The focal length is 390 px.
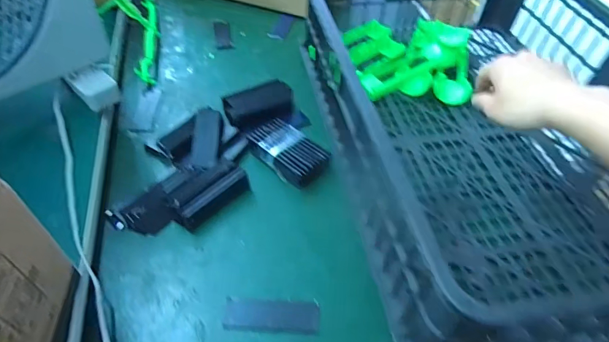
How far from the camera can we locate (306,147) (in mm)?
514

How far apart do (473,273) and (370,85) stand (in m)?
0.318

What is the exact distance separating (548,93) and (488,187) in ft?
0.533

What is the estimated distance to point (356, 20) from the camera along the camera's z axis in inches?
28.97

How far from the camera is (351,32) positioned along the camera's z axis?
2.360ft

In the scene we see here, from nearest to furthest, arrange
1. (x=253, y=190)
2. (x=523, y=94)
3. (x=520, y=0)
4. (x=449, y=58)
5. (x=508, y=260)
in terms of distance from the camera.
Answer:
(x=523, y=94), (x=508, y=260), (x=253, y=190), (x=449, y=58), (x=520, y=0)

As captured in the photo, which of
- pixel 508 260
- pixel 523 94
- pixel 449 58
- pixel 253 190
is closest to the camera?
pixel 523 94

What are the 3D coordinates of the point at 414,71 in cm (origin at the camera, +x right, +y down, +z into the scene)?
(17.4, -15.8, 63.4)

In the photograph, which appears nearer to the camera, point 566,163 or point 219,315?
point 219,315

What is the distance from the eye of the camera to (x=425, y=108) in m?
0.608

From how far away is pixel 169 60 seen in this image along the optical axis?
0.690 m

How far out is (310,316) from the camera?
39.4 centimetres

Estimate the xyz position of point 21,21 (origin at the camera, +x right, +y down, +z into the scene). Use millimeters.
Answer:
(-331, -175, 461)

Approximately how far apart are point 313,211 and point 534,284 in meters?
0.248

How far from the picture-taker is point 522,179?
521 millimetres

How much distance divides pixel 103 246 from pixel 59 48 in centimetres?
27.8

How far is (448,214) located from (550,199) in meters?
0.142

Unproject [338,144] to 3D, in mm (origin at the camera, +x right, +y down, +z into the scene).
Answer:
(46, -35, 541)

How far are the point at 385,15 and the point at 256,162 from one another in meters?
0.410

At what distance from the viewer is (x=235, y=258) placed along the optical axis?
431 millimetres

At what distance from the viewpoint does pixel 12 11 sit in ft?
1.469

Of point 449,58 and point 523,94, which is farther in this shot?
point 449,58
